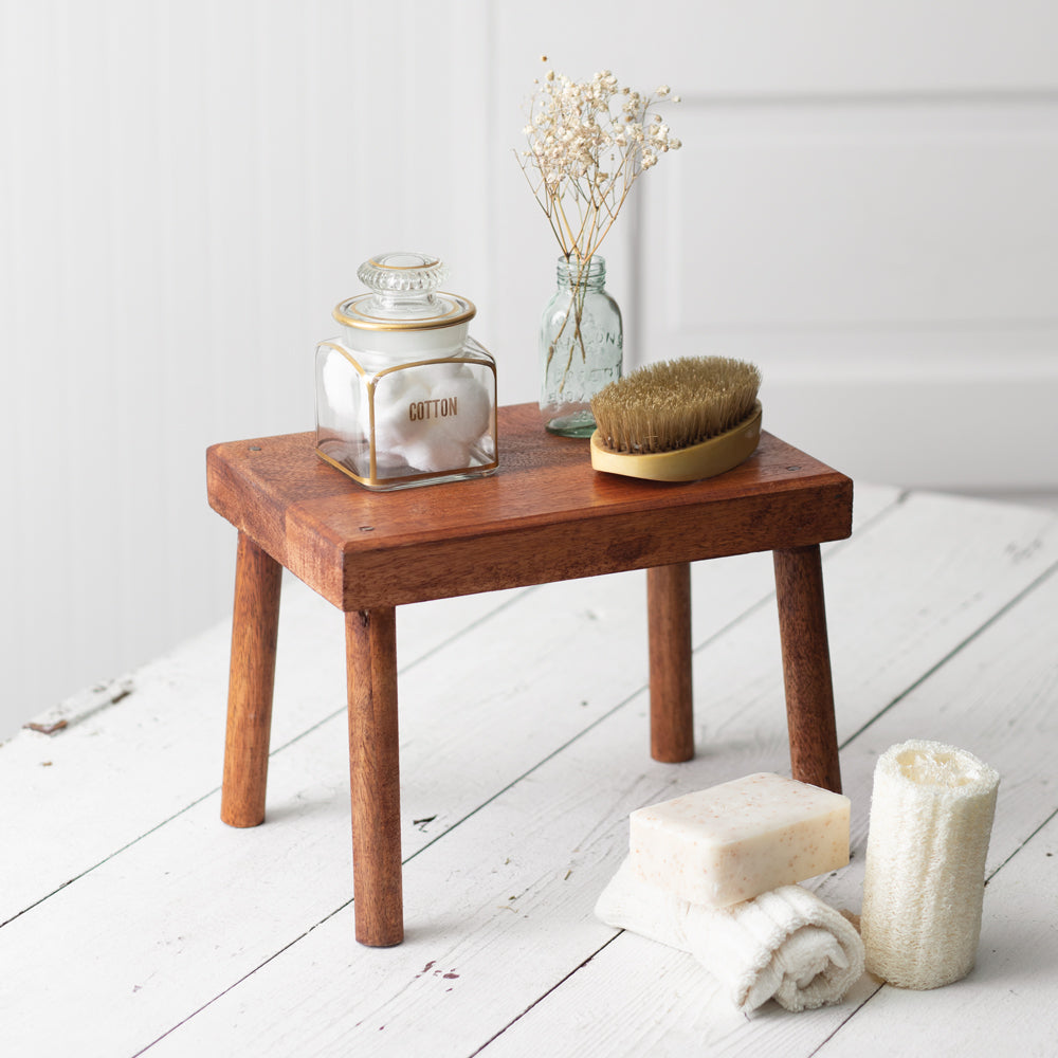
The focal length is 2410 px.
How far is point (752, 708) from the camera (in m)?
1.866
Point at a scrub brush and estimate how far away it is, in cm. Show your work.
Pixel: (678, 420)
Endpoints: (591, 441), (759, 401)
Span in the image = √((759 - 591)² + (441 - 401)²) = 173 px
Actual span ≈ 10.9 cm
Distance = focal length · actual span / span in the image = 2410 · 10.9 / 173 = 151.8 cm
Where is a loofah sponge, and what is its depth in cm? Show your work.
Pixel: (926, 863)
Endpoints: (915, 986), (938, 743)
Span in the image = √((938 - 915)² + (986 - 743)²) = 244 px
Actual span ≈ 14.6 cm
Distance = focal length · actual span / span in the image = 2410 · 14.6 / 244 = 144.2 cm
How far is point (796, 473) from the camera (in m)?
1.550
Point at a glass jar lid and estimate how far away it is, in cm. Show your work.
Pixel: (403, 295)
Endpoints: (334, 309), (471, 302)
Span in the image = √((471 - 334)² + (309 - 302)²) = 137 px
Actual span ≈ 8.6 cm
Distance = focal length · actual span / span in the image = 2410 · 8.6 / 137 = 151.3 cm
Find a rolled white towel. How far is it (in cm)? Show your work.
Pixel: (748, 940)
Endpoints: (600, 899), (862, 971)
Span in the image = √((862 - 600)² + (971 - 899)²) = 272 px
Actual span ≈ 16.3 cm
Distance = focal length · actual span / span in the image = 2410 · 16.3 / 272 = 144.4 cm
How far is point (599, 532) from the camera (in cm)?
148.7
